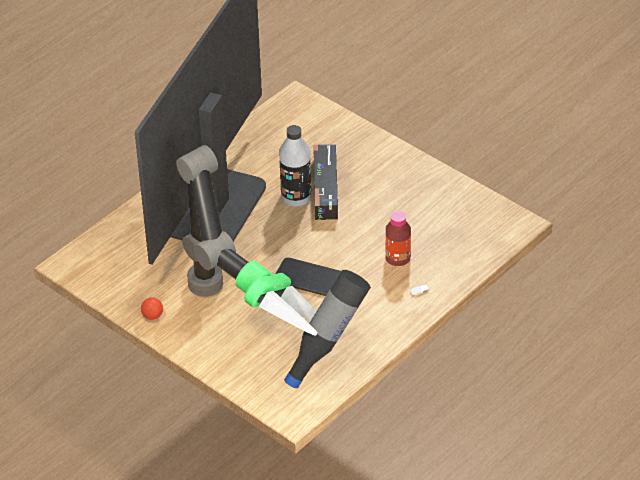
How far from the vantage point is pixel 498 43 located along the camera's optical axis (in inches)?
221.58

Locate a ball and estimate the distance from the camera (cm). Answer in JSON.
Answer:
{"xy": [151, 308], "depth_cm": 394.6}

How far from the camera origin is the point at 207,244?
3.765 meters

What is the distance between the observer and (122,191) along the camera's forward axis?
5229 millimetres

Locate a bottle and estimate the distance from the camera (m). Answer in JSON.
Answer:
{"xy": [295, 168], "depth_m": 4.128}

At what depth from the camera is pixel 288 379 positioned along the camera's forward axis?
3.739 metres

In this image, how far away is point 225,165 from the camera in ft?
13.565

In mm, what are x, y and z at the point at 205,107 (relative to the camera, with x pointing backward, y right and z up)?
(-3992, -219, 253)

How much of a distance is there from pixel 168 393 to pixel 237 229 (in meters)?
0.723

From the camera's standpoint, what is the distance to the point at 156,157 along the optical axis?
384.7 centimetres

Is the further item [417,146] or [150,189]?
[417,146]

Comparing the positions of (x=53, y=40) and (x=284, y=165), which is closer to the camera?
(x=284, y=165)

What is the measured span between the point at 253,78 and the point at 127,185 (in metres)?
1.076

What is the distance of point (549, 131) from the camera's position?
536.2cm

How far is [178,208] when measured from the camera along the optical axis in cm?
402.1

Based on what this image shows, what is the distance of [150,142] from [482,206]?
2.465ft

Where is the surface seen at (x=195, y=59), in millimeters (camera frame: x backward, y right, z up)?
(-3911, -233, 338)

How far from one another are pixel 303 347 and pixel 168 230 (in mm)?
440

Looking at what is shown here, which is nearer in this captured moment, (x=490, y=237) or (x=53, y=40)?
(x=490, y=237)
